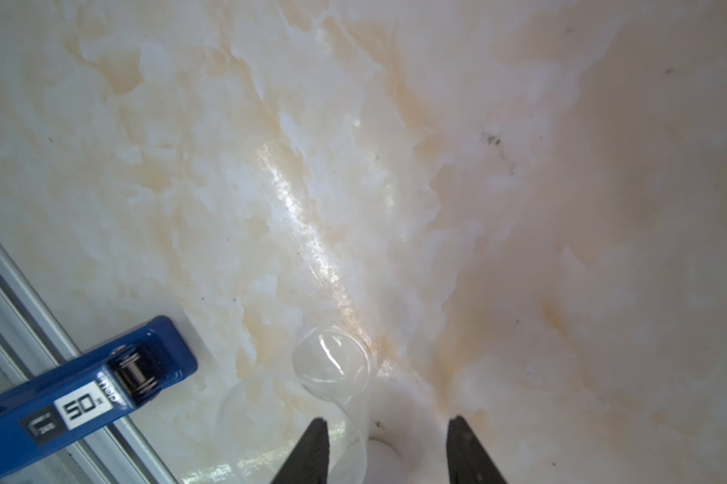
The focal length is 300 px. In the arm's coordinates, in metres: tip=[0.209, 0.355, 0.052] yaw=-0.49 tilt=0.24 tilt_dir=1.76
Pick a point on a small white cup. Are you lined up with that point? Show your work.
Small white cup: pixel (383, 473)
Going straight down, the gripper lands at: (396, 355)
Error right in the image ~ -0.003 m
Error up in the image ~ -0.043 m
Image right, in the arm's axes = (cos(yaw), sin(yaw)) = (cos(-0.49), sin(-0.49)) = (0.882, -0.471)
Image up, in the arm's axes = (-sin(yaw), cos(yaw)) = (0.471, 0.882)
Move = error right * image right + error up * image up = -0.003 * (0.882, -0.471) + (-0.043) * (0.471, 0.882) = (-0.023, -0.037) m
Target = tip + move = (0.209, 0.355) + (-0.023, -0.037) = (0.186, 0.318) m
Distance to move = sqrt((-0.023)**2 + (-0.037)**2) = 0.044 m
Lined up (within 0.02 m)? 0.044 >= 0.02, so no
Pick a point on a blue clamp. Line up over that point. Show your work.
Blue clamp: pixel (78, 394)
Going straight down, the gripper lands at: (396, 355)
Error right in the image ~ -0.127 m
Error up in the image ~ -0.006 m
Image right, in the arm's axes = (cos(yaw), sin(yaw)) = (cos(-0.49), sin(-0.49)) = (0.882, -0.471)
Image up, in the arm's axes = (-sin(yaw), cos(yaw)) = (0.471, 0.882)
Move = error right * image right + error up * image up = -0.127 * (0.882, -0.471) + (-0.006) * (0.471, 0.882) = (-0.115, 0.055) m
Target = tip + move = (0.209, 0.355) + (-0.115, 0.055) = (0.094, 0.410) m
Distance to move = sqrt((-0.115)**2 + 0.055**2) = 0.127 m
Lined up before moving (within 0.02 m)? 0.127 >= 0.02, so no
